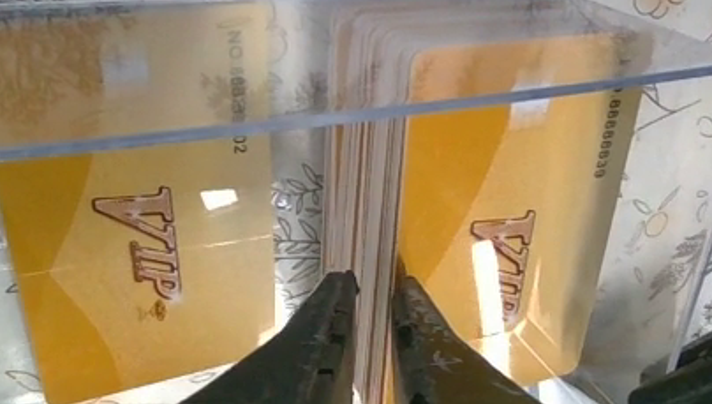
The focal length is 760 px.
Question: Which one is less deep in the scene, the point at (229, 401) or the point at (520, 16)?
Answer: Going with the point at (229, 401).

Question: Is it the case that the point at (617, 270) is closer to the camera than the point at (601, 170)? (Y/N)
Answer: N.

Question: Compute the norm of the vector from the point at (617, 270) to the point at (229, 401). No need to be exact.
Answer: ~18 centimetres

